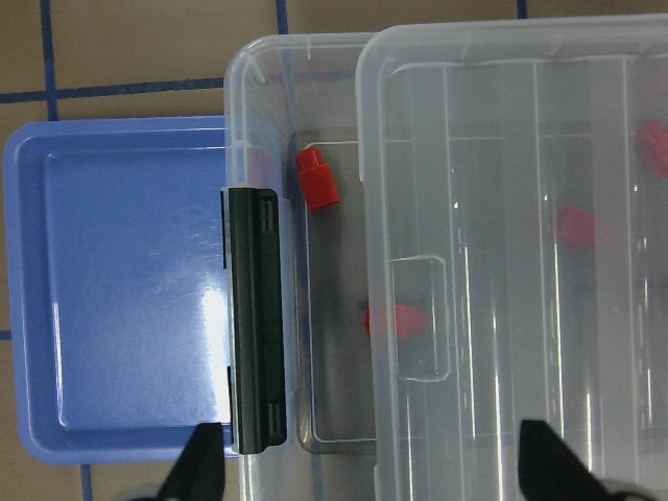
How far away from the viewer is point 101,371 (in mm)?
488

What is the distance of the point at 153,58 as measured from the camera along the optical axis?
1.598ft

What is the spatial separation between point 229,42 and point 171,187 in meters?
0.158

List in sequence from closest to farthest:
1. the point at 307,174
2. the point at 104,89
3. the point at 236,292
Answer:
the point at 236,292
the point at 307,174
the point at 104,89

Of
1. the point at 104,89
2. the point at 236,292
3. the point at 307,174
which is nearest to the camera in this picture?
the point at 236,292

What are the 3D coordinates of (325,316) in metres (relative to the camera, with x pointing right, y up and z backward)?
(-0.013, -0.068, -0.490)

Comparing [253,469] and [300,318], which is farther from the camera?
[300,318]

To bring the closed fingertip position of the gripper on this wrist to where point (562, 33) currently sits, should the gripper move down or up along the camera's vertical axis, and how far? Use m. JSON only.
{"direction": "up", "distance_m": 0.194}

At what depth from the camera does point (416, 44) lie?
30.2 centimetres

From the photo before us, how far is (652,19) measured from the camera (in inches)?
11.72

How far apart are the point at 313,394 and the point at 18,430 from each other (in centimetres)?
29.0

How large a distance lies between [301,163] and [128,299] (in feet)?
0.728

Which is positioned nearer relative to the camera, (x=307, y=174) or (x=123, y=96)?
(x=307, y=174)

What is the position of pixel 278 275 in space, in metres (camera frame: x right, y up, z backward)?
(-0.041, -0.017, -0.328)

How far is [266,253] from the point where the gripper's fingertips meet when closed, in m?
0.184

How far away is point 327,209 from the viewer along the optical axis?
19.21 inches

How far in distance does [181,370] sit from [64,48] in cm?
34.6

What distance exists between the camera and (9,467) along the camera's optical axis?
19.30 inches

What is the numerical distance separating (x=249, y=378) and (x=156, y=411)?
8.94 inches

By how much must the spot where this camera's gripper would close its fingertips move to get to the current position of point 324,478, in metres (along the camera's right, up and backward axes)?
(-0.026, -0.176, -0.334)

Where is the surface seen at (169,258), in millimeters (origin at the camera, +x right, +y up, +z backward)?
(-170, -8, -487)

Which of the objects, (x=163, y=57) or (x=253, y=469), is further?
(x=163, y=57)

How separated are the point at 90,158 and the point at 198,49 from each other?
154 millimetres

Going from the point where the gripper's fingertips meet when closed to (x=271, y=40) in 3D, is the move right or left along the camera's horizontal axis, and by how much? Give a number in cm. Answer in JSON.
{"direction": "left", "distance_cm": 5.6}

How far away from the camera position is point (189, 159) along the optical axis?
1.595 feet

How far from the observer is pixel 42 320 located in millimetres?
478

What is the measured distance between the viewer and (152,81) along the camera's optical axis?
0.487 meters
